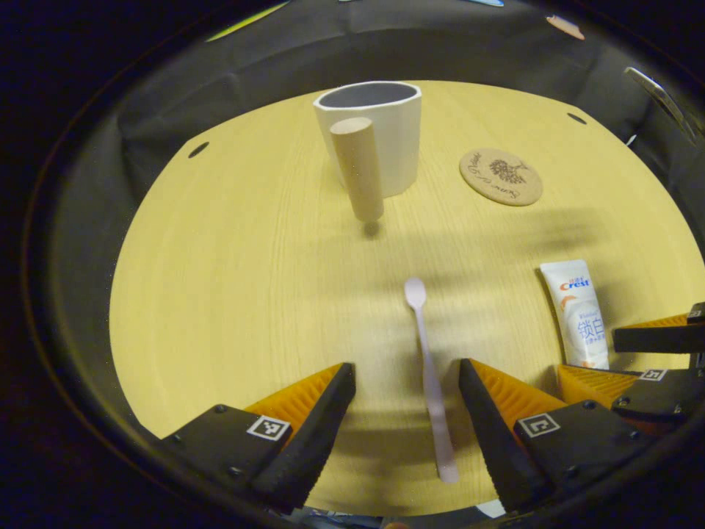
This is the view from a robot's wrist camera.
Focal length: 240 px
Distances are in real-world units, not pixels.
**What distance separates pixel x=350, y=441 from pixel x=355, y=273? Tell me briefly.**
Roughly 0.159 m.

**How far would I have to move to get from pixel x=407, y=328 to pixel x=469, y=222 in a straight line? Answer in a sentence.**
It's about 0.123 m.

**Please determine how far apart pixel x=471, y=167 and pixel x=240, y=241 are. Tell me briefly.**
Roughly 0.272 m.

**Which is nearer to the camera, would you say: pixel x=407, y=328 or pixel x=469, y=222? Tell me briefly.**
Should be pixel x=407, y=328.

**Which one is more in the foreground, pixel x=249, y=294 or pixel x=240, y=241? Answer in a sentence.**
The nearer one is pixel x=249, y=294.

